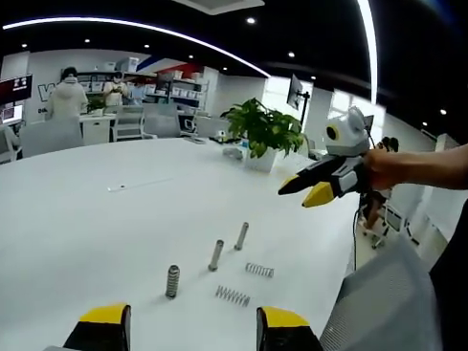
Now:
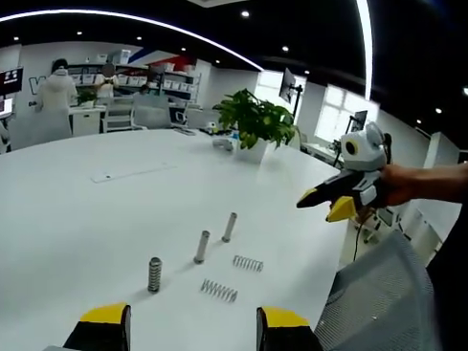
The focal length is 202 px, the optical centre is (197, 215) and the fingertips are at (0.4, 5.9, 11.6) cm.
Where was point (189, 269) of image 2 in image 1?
[204, 276]
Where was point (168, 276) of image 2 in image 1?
[184, 283]
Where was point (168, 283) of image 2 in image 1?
[184, 289]
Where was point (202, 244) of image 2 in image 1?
[216, 252]
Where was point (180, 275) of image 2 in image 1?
[195, 282]
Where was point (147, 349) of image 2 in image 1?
out of view
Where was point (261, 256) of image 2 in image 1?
[272, 263]
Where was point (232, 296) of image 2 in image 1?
[245, 302]
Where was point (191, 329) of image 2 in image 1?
[206, 332]
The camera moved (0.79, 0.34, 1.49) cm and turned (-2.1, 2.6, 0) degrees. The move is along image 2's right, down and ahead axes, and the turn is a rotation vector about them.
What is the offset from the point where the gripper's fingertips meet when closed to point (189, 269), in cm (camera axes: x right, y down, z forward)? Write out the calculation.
Same point in image 1: (204, 276)
Lens distortion: small
Corrected for the turn = (204, 276) rotated by (2.1, -2.6, 0) degrees = (195, 268)
Parallax in x = 195 − 189 = 6 px, too small to triangulate
Depth ≈ 30.5 cm
Right of the camera = (x − centre x) × depth ÷ focal length = (189 − 197) × 30.5 ÷ 202 = -1.2 cm
Down from the camera = (y − centre y) × depth ÷ focal length = (269 − 215) × 30.5 ÷ 202 = 8.2 cm
Offset = (right, down, depth) − fingertips = (-1.2, 8.2, 30.5) − (0.4, 5.9, 11.6) = (-1.6, 2.3, 18.9) cm
Would the fingertips close on that exact spot? no
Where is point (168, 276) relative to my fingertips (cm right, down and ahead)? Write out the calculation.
Same point in image 1: (184, 283)
Lens distortion: small
Corrected for the turn = (184, 283) rotated by (2.1, -2.6, 0) degrees = (175, 275)
Parallax in x = 175 − 168 = 7 px, too small to triangulate
Depth ≈ 28.5 cm
Right of the camera ≈ -4.2 cm
Down from the camera ≈ 9.0 cm
Offset = (right, down, depth) − fingertips = (-4.2, 9.0, 28.5) − (0.4, 5.9, 11.6) = (-4.6, 3.1, 16.9) cm
Would the fingertips close on that exact spot? no
